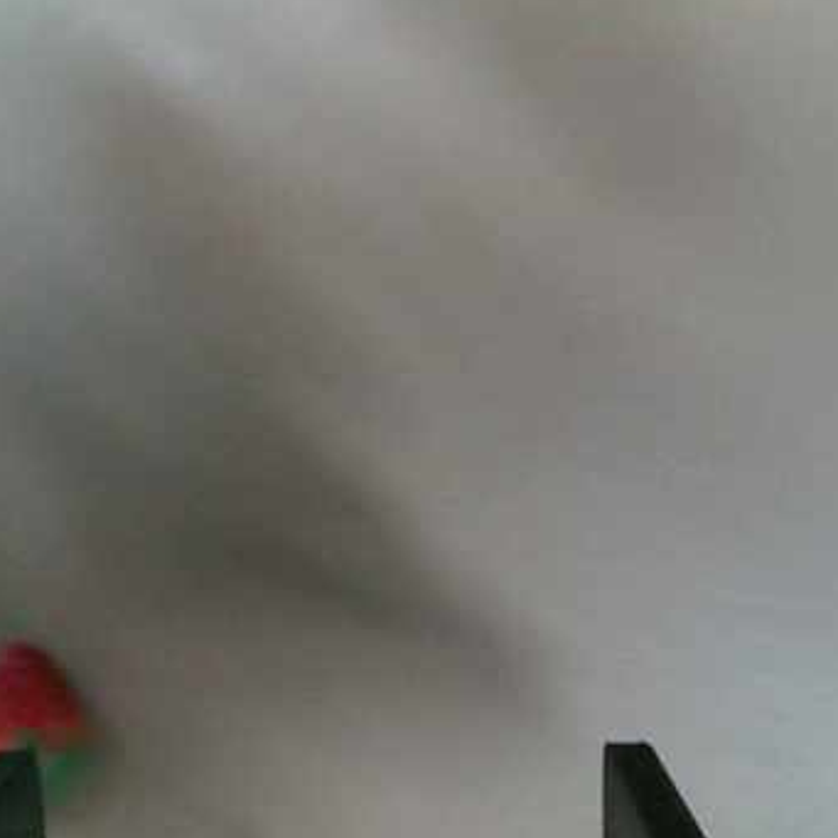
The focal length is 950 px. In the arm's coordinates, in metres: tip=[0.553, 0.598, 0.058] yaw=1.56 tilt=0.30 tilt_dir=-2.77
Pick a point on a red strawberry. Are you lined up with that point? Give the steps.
Red strawberry: at (18, 706)
Spot straight below the gripper: (364, 716)
Gap right in the picture ~ -0.079 m
Gap up in the picture ~ 0.003 m
Picture right, in the arm's axes = (cos(yaw), sin(yaw)) = (cos(1.56), sin(1.56)) = (0.011, 1.000)
Picture up, in the arm's axes = (-sin(yaw), cos(yaw)) = (-1.000, 0.011)
Move = gap right * picture right + gap up * picture up = -0.079 * (0.011, 1.000) + 0.003 * (-1.000, 0.011) = (-0.004, -0.079) m
New position = tip + move = (0.553, 0.598) + (-0.004, -0.079) = (0.549, 0.519) m
Length of the move = sqrt((-0.004)**2 + (-0.079)**2) = 0.079 m
Lined up (within 0.02 m)? 0.079 >= 0.02, so no
